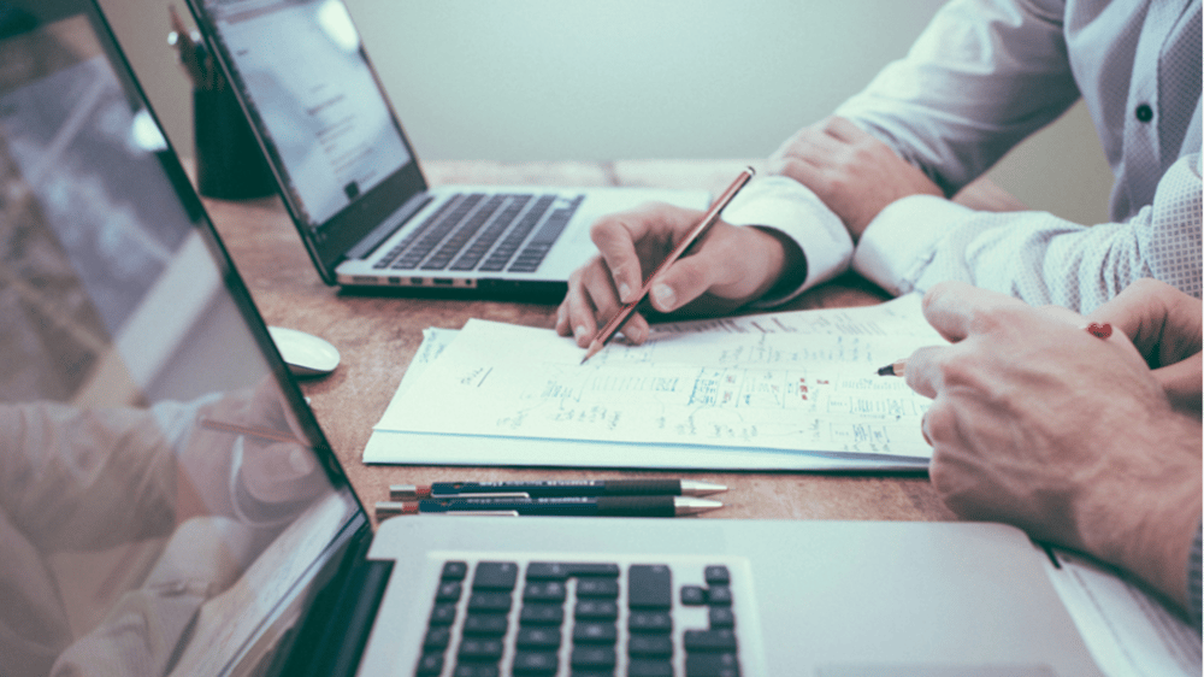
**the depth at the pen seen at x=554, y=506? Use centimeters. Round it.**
33 cm

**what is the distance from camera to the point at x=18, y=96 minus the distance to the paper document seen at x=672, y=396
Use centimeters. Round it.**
-18 cm

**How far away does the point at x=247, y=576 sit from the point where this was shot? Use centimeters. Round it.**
26 cm

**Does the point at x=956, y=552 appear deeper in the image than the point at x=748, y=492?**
nope

